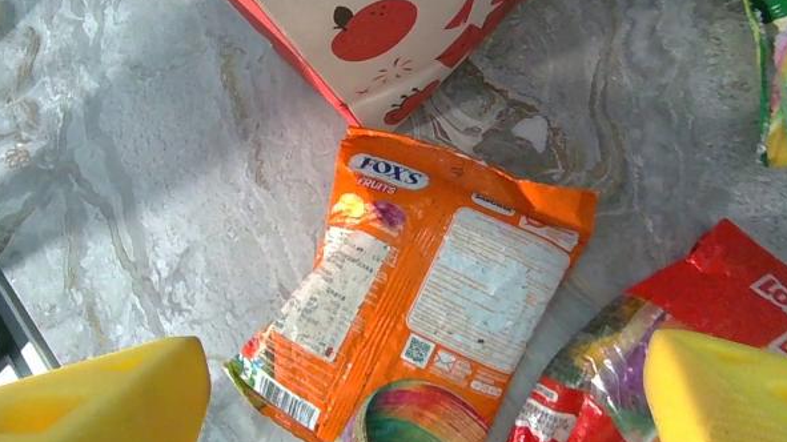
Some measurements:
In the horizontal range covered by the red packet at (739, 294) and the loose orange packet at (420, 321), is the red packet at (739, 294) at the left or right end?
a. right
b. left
a
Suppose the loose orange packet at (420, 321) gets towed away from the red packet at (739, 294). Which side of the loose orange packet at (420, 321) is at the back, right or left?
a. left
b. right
b
